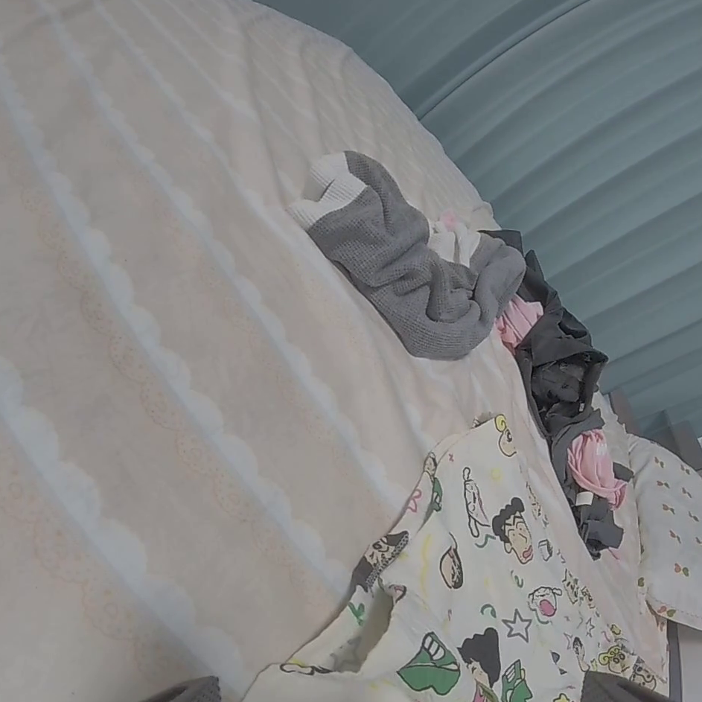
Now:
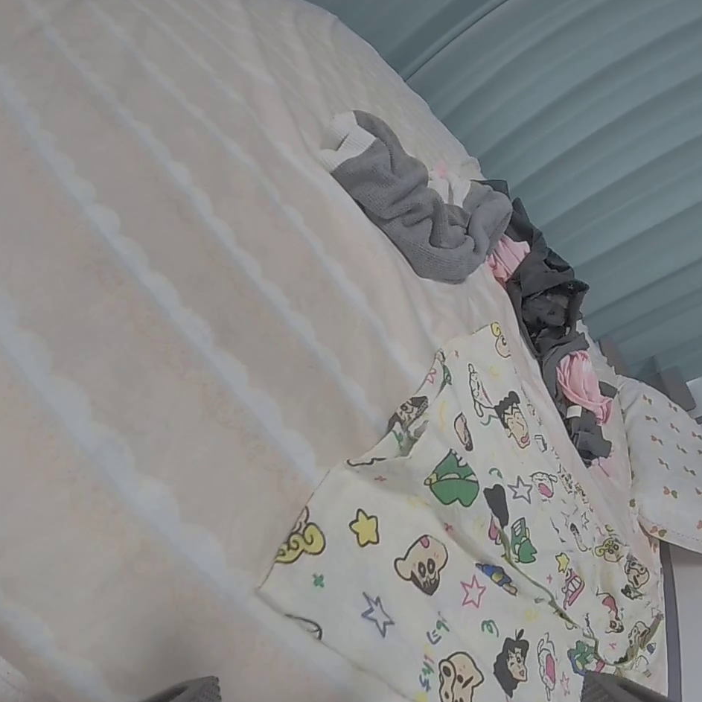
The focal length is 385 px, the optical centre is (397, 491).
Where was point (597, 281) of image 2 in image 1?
[610, 335]
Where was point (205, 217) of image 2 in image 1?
[116, 305]
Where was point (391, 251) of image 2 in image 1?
[377, 327]
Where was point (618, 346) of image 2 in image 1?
[629, 399]
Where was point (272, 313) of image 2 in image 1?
[194, 445]
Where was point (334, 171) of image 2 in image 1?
[311, 228]
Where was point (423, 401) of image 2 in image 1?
[402, 537]
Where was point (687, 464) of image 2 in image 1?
[699, 534]
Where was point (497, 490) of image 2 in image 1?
[488, 635]
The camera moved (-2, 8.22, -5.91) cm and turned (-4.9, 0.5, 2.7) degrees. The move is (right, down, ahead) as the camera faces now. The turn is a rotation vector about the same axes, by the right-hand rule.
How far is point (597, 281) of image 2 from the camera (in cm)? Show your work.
Same point in image 1: (610, 335)
Lens distortion: too large to triangulate
Depth ~ 134.1 cm
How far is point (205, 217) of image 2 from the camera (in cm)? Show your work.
Same point in image 1: (116, 305)
Lens distortion: too large to triangulate
Depth ~ 20.5 cm
